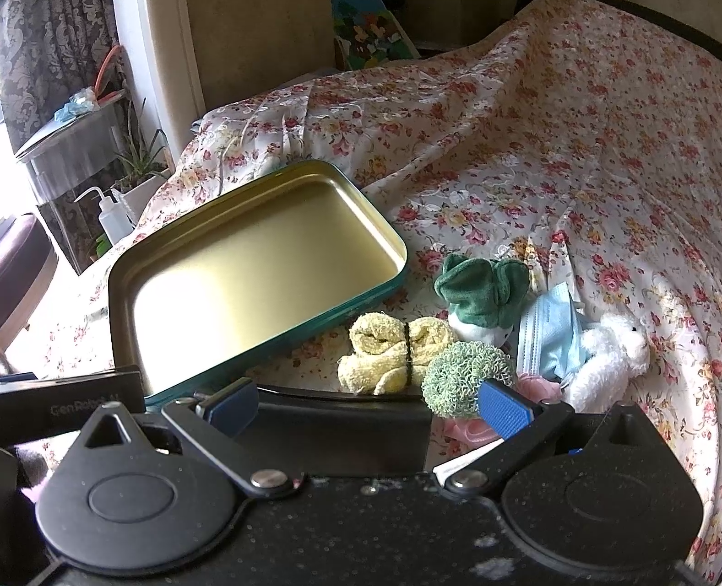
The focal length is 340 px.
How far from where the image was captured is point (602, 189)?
0.41 meters

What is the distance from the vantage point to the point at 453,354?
20.5 cm

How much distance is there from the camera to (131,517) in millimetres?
37

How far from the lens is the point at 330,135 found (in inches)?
15.81

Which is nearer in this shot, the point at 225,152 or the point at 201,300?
the point at 201,300

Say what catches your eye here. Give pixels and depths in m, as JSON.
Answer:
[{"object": "dark green plush", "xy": [482, 292], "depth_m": 0.244}, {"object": "yellow rolled towel", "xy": [395, 349], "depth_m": 0.251}, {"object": "white plush", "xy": [610, 353], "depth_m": 0.214}, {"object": "bedspread", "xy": [569, 157], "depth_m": 0.475}, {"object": "green fuzzy ball", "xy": [464, 379], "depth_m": 0.190}, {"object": "blue face mask", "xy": [551, 335], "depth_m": 0.236}]

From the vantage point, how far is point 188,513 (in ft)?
0.14

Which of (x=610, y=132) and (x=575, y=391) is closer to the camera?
(x=575, y=391)

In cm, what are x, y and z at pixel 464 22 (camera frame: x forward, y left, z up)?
(87.0, -35.1, 94.5)

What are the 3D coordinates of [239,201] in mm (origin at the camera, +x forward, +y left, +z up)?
(389, 148, 112)

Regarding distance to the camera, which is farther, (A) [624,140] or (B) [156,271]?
(A) [624,140]

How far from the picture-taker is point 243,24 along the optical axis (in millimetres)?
456

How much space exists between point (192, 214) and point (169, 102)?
27.2 cm

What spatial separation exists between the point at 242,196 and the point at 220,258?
0.274 feet

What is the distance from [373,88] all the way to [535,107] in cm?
33.2

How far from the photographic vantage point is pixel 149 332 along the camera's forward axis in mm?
310

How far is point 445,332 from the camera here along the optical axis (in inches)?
9.81

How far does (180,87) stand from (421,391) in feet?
1.90
